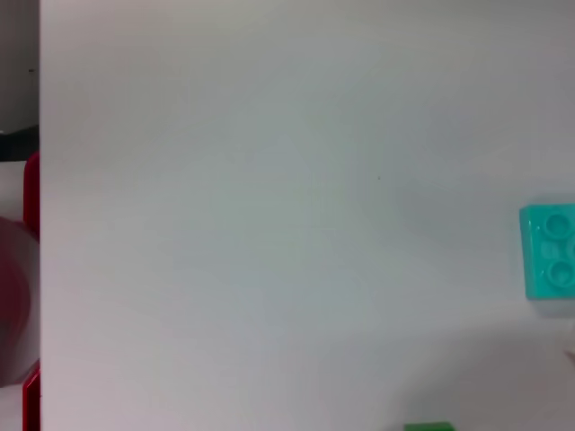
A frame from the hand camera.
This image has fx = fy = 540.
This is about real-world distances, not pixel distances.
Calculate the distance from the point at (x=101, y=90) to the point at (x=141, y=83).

~1.6 centimeters.

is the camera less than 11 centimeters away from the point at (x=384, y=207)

Nope.

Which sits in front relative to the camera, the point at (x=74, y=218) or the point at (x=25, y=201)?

The point at (x=74, y=218).

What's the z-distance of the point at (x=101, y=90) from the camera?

~21.7 centimeters.

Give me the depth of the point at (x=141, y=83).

~21.6 centimeters.

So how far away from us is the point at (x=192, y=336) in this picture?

~19.7 centimeters.

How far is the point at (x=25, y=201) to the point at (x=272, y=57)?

~57.2 centimeters.

